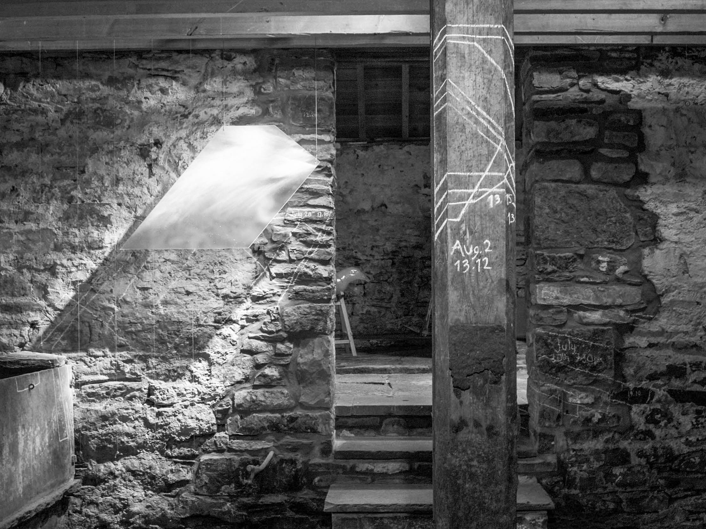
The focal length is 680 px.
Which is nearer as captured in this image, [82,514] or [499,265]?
[499,265]

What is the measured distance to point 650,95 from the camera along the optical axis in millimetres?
3042

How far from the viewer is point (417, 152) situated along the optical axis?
7031mm

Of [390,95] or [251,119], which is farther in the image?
[390,95]

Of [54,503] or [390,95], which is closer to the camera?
[54,503]

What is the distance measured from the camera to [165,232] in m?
2.94

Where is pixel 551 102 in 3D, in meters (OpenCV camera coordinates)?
(0.91, -0.74, 3.06)

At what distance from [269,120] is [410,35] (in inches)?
29.1

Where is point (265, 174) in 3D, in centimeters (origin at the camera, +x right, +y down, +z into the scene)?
(-39, -40, 301)

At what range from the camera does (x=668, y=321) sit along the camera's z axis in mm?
3031

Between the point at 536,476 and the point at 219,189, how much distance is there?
75.4 inches

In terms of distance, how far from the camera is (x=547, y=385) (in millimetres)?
3041

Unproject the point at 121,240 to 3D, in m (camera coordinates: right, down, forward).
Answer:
(-1.06, -0.11, 3.17)

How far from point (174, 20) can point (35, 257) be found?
1255mm

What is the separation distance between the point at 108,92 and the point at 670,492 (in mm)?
3172

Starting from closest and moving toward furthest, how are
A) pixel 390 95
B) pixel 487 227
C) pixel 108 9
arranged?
pixel 487 227 → pixel 108 9 → pixel 390 95

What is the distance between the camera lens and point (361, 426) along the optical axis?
3.34 m

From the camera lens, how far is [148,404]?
10.4ft

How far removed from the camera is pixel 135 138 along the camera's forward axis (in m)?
3.17

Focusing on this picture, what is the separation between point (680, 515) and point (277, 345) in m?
2.01

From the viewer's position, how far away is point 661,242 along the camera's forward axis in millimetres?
3017

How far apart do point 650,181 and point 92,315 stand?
263 cm

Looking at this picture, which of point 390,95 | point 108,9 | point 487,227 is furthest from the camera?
point 390,95
